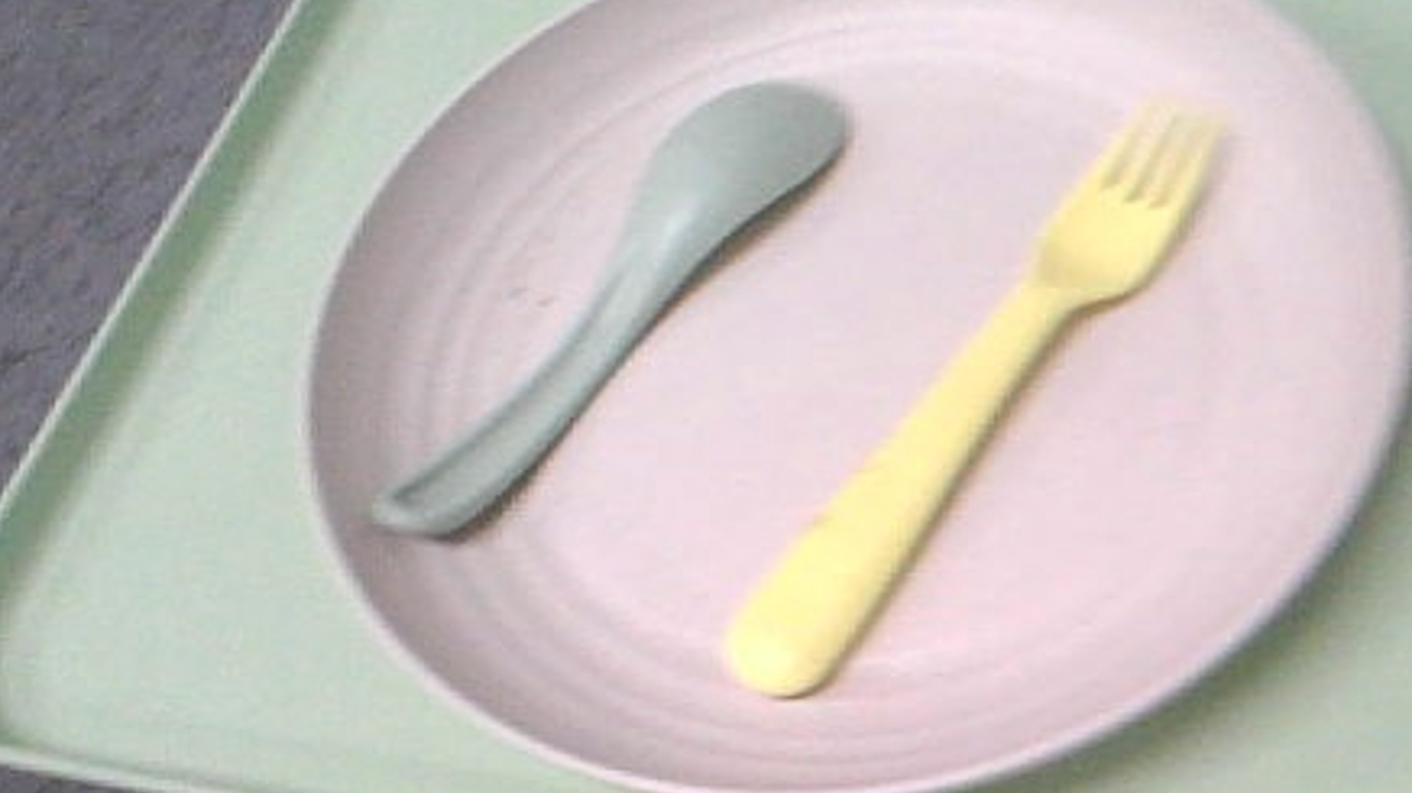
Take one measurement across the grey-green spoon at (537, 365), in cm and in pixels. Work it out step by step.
Real size ≈ 13.9 cm
Edge pixels: (384, 524), (807, 87)
Size in pixels = √((807 - 384)² + (524 - 87)²) = 608 px
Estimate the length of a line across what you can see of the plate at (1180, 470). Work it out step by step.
Real size ≈ 21.7 cm
Edge pixels: (313, 467), (1409, 248)
Size in pixels = √((1409 - 313)² + (467 - 248)²) = 1118 px
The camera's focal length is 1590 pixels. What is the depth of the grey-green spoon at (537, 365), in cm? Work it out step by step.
Distance from the camera = focal length · real size / size in pixels = 1590 · 13.9 / 608 = 36.4 cm
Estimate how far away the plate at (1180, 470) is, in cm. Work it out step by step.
Distance from the camera = focal length · real size / size in pixels = 1590 · 21.7 / 1118 = 30.9 cm
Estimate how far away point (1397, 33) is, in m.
0.364
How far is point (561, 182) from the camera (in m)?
0.375
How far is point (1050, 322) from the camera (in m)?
0.330
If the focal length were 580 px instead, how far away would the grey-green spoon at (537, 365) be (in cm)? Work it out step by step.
Distance from the camera = focal length · real size / size in pixels = 580 · 13.9 / 608 = 13.3 cm
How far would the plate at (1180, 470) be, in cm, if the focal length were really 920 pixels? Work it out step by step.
Distance from the camera = focal length · real size / size in pixels = 920 · 21.7 / 1118 = 17.9 cm
